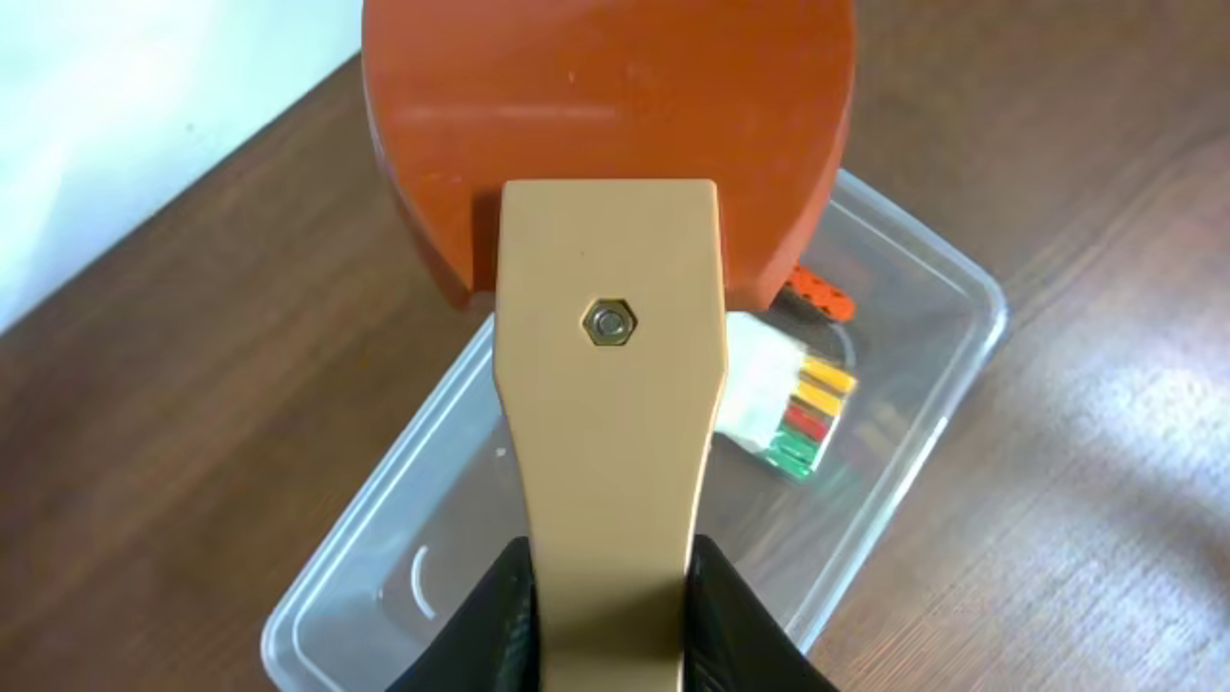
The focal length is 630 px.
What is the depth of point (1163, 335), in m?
0.375
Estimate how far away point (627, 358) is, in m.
0.075
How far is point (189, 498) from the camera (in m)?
0.357
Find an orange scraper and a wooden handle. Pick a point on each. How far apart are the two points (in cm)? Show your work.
Orange scraper: pixel (608, 131), depth: about 8.5 cm
Wooden handle: pixel (608, 241), depth: about 7.9 cm
Offset across the image: about 1.6 cm
Depth offset = 8.5 - 7.9 = 0.6 cm
Distance = sqrt(offset across the image^2 + depth offset^2) = sqrt(1.6^2 + 0.6^2) = 1.7 cm
